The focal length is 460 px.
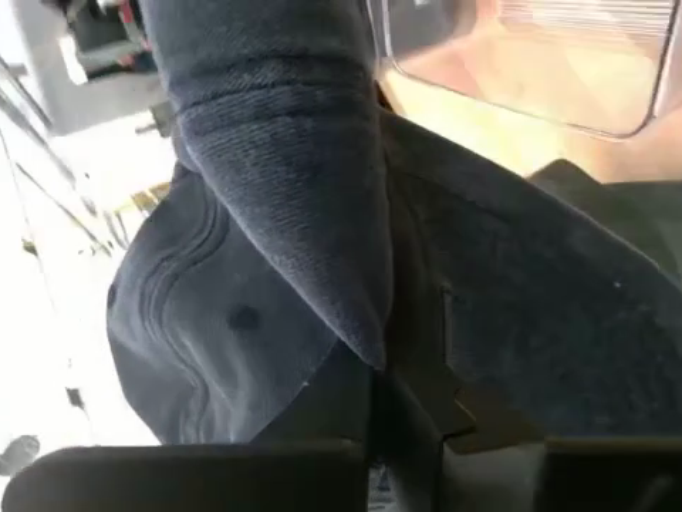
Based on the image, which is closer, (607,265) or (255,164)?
(255,164)

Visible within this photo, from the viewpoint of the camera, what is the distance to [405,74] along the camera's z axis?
550mm

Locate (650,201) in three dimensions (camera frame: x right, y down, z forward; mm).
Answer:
(189, -34, 289)

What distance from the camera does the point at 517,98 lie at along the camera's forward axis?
1.337ft

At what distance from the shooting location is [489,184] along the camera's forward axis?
0.418 ft

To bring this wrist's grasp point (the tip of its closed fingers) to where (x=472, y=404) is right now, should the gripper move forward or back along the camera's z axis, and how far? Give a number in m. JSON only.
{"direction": "back", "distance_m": 0.043}

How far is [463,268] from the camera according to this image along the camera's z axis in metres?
0.12

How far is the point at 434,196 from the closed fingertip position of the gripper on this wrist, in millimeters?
44

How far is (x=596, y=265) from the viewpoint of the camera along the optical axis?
0.423 ft

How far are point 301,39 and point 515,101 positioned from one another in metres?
0.37

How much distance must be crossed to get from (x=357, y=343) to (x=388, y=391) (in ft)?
0.04

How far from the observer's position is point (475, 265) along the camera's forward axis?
12.2 centimetres

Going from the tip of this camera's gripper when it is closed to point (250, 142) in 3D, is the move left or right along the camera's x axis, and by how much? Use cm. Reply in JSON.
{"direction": "left", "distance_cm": 2.3}

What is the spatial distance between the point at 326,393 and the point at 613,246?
0.10 m

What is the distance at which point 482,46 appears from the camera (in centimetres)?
42.2

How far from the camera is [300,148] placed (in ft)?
0.30

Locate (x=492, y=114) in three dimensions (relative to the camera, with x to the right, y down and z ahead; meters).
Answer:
(0.143, -0.135, 0.445)

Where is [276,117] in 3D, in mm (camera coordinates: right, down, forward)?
(-13, -28, 92)

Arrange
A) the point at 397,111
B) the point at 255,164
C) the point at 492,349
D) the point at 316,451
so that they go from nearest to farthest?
1. the point at 316,451
2. the point at 255,164
3. the point at 492,349
4. the point at 397,111

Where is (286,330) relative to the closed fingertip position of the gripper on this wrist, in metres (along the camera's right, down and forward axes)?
(-0.018, -0.002, 0.001)

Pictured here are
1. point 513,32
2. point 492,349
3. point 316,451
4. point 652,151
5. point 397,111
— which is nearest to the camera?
point 316,451

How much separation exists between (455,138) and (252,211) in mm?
461

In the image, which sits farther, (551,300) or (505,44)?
(505,44)

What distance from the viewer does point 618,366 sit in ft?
0.41

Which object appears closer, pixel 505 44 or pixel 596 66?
pixel 596 66

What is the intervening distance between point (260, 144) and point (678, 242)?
0.28 metres

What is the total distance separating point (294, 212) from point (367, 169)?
0.02 meters
